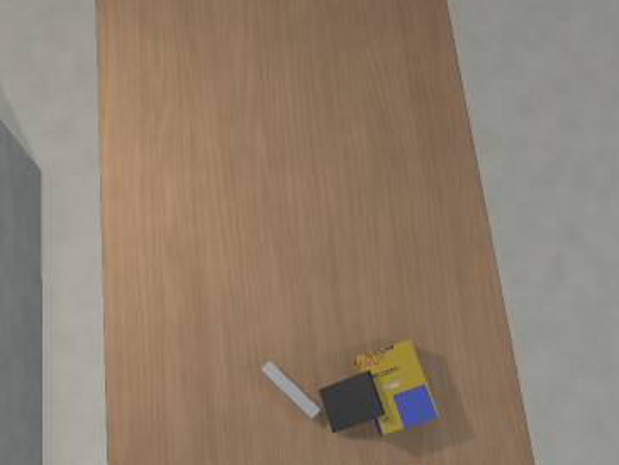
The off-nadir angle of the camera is 17°.
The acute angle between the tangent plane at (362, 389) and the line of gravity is 56°.
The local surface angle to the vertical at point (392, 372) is 90°.
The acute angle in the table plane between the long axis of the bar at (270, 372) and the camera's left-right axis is 43°.
